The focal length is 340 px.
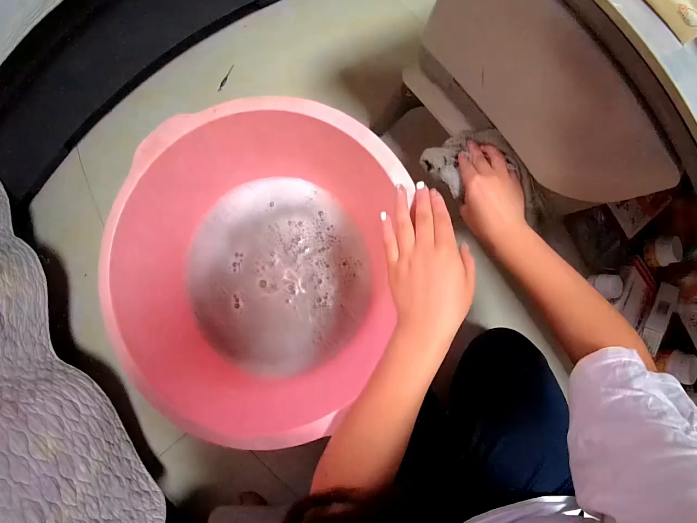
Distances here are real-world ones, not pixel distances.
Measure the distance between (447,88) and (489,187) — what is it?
0.164m

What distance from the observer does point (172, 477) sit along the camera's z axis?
0.494 meters

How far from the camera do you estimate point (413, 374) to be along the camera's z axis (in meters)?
0.274

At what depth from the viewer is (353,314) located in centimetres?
51.3

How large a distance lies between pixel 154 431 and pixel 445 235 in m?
0.608

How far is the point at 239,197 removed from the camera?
1.678ft

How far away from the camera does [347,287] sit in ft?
1.676

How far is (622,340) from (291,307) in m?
0.445

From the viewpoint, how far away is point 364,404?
0.284 metres

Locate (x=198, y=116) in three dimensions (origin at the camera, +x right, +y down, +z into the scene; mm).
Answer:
(-178, -168, 335)

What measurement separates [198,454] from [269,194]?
1.557ft

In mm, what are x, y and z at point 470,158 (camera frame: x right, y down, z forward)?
(149, -132, 389)

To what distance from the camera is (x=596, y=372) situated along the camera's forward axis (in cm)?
20.5

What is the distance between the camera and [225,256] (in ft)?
1.650

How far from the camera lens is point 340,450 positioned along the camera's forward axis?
275 millimetres

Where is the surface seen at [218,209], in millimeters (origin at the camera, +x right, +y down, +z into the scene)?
(-209, -84, 505)

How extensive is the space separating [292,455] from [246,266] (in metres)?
0.336

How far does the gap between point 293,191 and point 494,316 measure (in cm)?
38.2
